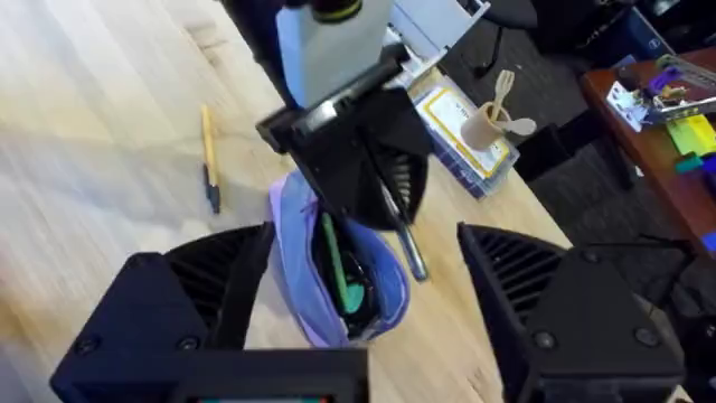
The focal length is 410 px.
I want to know how far the spot at pixel x=371, y=301 is from the camera.
[A] 48 centimeters
[B] 22 centimeters
A
How far from the camera would you say the spot at pixel x=130, y=35 is?
[A] 24 centimeters
[B] 52 centimeters
B
I want to know how far the spot at pixel x=96, y=121 is from the camera.
[A] 67 centimeters
[B] 46 centimeters
B
Estimate the distance between the camera and the spot at pixel x=592, y=339.
[A] 11 centimeters
[B] 39 centimeters
[C] 21 centimeters
A
